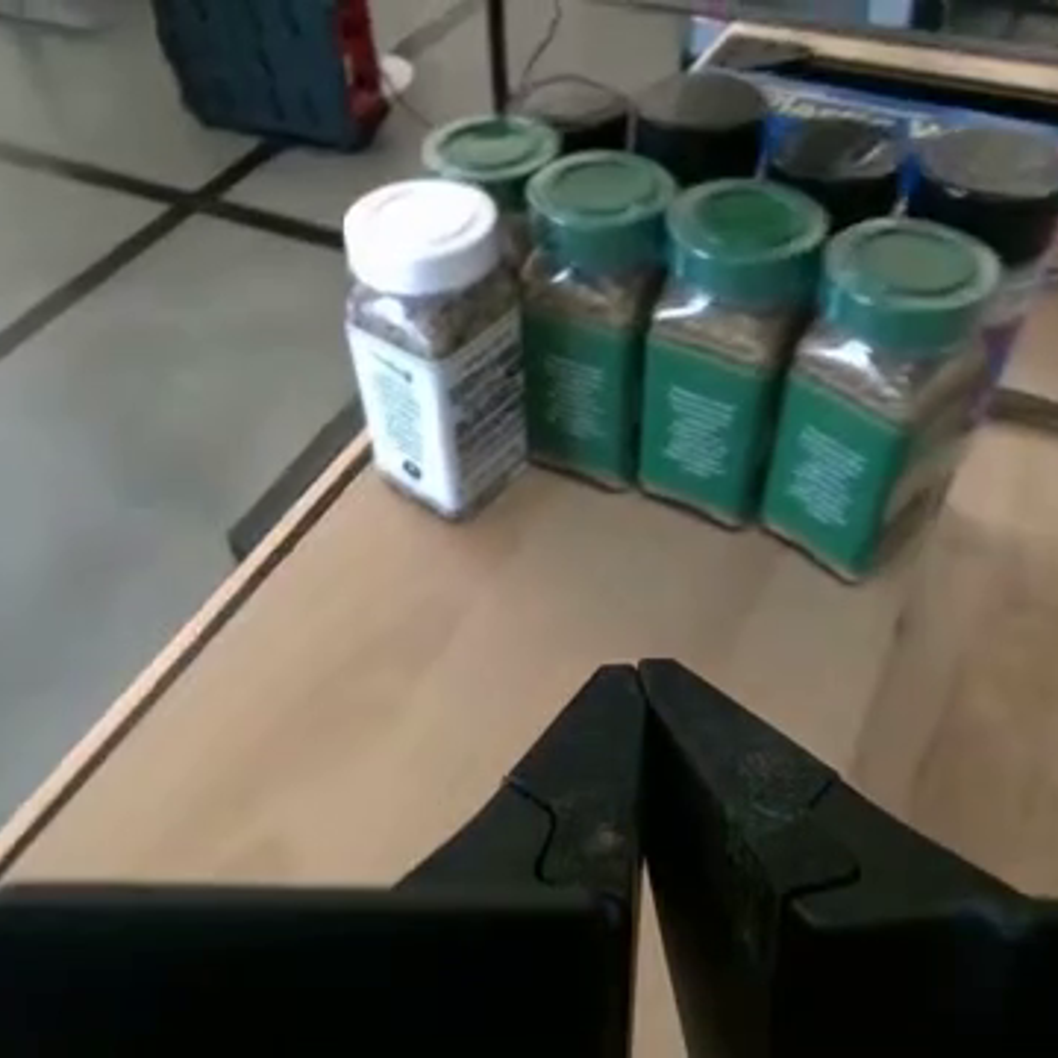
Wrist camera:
the white-lidded jar at (436,292) longest visible dimension (metres) ... 0.108
the white-lidded jar at (436,292) grip opening (metres) ... 0.053
width of the round white lid in scene (metres) ... 0.043
physical length of the green-lidded jar at (880,398) (metres) ... 0.109
the round white lid range from camera (metres) ... 0.274
